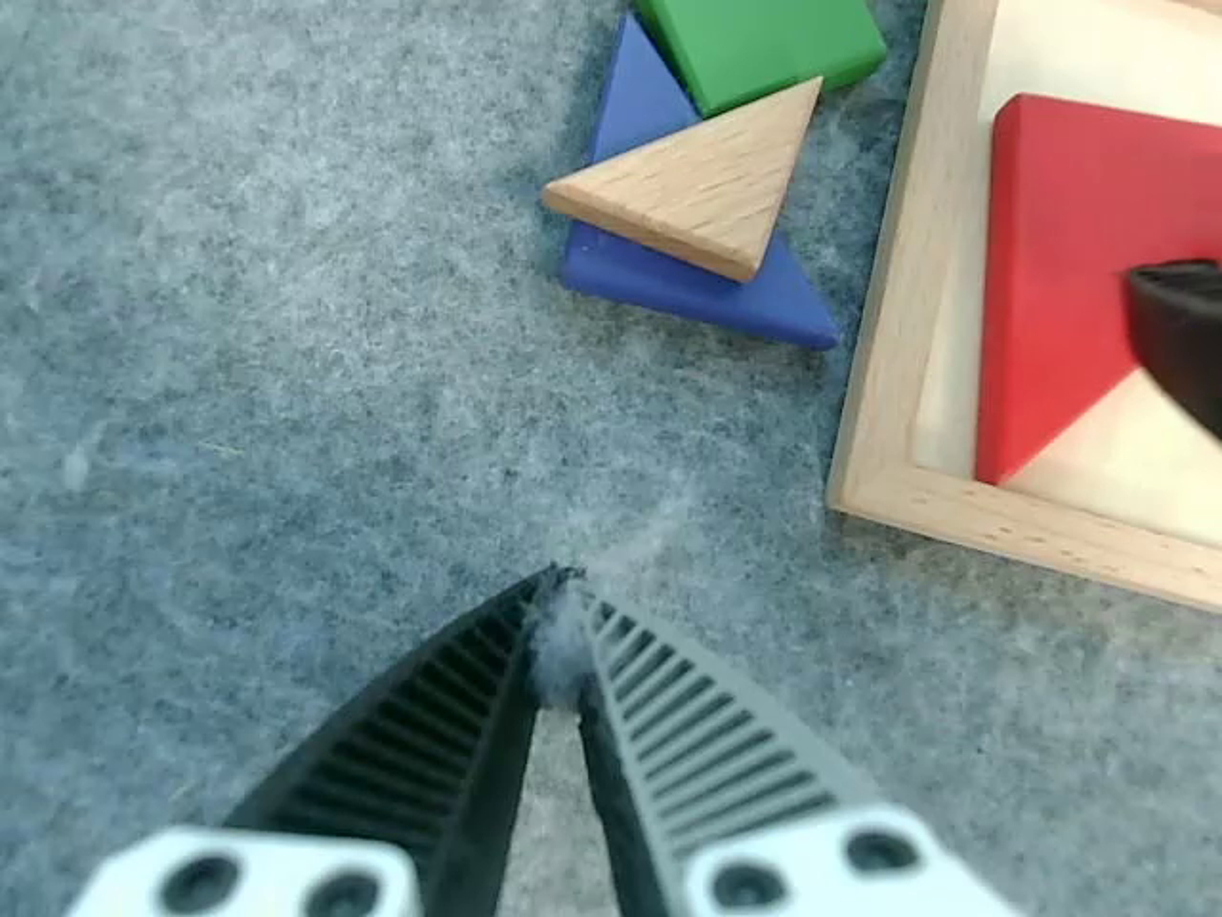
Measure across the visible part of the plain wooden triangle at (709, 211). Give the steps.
Physical span: about 2.4 cm
Edges: (678, 133), (737, 280)
Span in pixels = sqrt((737 - 678)^2 + (280 - 133)^2) = 158 px
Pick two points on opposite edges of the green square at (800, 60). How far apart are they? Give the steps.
Physical span: about 3.7 cm
Edges: (667, 60), (883, 60)
Span in pixels = 883 - 667 = 216 px
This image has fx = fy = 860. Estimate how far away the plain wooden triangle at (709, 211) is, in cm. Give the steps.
Distance from the camera = focal length * physical span / span in pixels = 860 * 2.4 / 158 = 13.1 cm
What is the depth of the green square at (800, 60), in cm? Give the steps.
Distance from the camera = focal length * physical span / span in pixels = 860 * 3.7 / 216 = 14.7 cm
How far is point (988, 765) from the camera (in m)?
0.14
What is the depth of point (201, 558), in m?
0.13
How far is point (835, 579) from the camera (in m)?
0.14
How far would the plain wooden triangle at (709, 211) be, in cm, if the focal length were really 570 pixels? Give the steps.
Distance from the camera = focal length * physical span / span in pixels = 570 * 2.4 / 158 = 8.7 cm
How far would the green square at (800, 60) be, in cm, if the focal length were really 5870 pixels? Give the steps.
Distance from the camera = focal length * physical span / span in pixels = 5870 * 3.7 / 216 = 100.6 cm
